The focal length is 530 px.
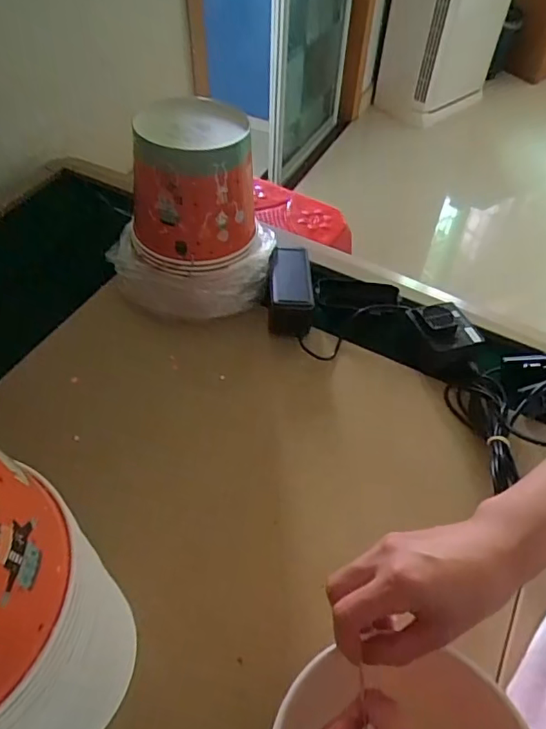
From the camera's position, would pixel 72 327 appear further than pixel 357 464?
Yes

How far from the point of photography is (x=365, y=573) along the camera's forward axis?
336 mm

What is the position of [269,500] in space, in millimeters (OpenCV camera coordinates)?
(-4, 142, 556)

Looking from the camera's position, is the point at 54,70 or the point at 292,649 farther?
the point at 54,70

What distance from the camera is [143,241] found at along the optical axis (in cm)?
65.1

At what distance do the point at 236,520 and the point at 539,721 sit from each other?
0.963ft

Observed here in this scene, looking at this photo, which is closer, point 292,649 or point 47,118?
point 292,649

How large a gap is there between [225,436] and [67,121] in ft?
2.755

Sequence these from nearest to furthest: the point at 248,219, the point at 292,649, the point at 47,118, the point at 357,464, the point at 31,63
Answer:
the point at 292,649 → the point at 357,464 → the point at 248,219 → the point at 31,63 → the point at 47,118

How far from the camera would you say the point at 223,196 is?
0.610 m

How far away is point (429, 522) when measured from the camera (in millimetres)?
551

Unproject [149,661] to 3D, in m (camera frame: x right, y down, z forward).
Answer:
(-0.104, 0.251, 0.452)

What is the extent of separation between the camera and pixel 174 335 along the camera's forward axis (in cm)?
67.4

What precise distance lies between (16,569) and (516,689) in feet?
1.181

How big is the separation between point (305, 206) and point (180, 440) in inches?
27.51

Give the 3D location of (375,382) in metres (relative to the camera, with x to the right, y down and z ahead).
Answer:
(0.124, 0.022, 0.647)

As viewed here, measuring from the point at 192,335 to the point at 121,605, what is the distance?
1.060ft

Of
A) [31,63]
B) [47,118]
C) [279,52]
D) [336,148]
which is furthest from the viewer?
[336,148]

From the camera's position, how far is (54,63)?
0.991 meters

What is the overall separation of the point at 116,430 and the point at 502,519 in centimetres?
41.6

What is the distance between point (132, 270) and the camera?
0.683 m

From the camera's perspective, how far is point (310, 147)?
249.5 centimetres

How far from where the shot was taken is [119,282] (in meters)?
0.695
